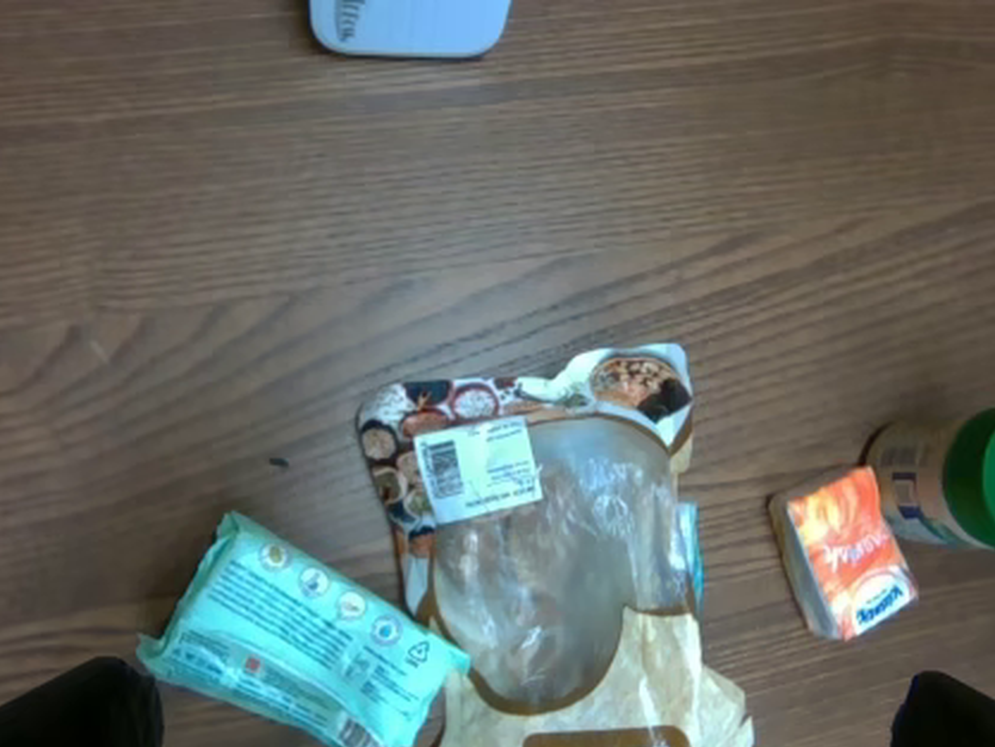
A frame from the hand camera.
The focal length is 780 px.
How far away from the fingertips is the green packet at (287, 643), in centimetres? 25.0 centimetres.
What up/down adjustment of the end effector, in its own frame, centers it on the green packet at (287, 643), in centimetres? Down: 14.7 centimetres.
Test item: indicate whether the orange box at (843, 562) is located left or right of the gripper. Right.
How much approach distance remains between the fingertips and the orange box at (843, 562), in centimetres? 24.3 centimetres.
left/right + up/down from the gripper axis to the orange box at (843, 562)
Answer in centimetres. Right: 15.9 centimetres; down: 15.3 centimetres.
